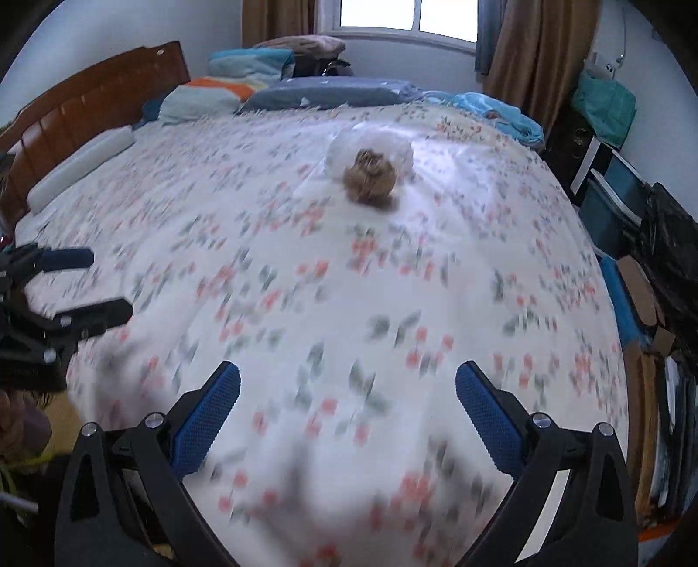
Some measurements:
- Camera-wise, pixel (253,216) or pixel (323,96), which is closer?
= pixel (253,216)
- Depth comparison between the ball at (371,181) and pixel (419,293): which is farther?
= ball at (371,181)
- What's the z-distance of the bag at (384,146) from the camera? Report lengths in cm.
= 36
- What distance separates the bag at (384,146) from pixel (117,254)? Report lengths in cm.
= 46
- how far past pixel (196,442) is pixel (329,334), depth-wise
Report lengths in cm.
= 17
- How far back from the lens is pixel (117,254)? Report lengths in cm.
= 32
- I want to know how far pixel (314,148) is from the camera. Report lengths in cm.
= 52
